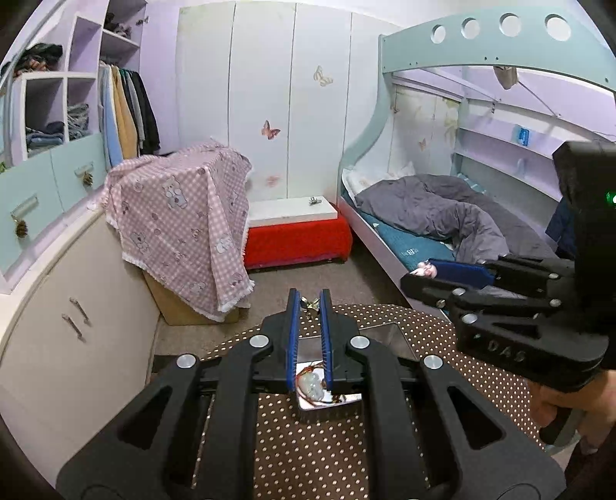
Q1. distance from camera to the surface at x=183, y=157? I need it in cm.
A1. Approx. 99.8 cm.

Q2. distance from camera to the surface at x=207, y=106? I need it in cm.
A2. Approx. 124.7 cm.

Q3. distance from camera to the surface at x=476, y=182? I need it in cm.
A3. Approx. 169.1 cm.

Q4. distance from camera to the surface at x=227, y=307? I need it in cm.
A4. Approx. 91.0 cm.

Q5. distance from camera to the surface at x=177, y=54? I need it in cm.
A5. Approx. 98.9 cm.

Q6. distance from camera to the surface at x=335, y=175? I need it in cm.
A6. Approx. 170.8 cm.

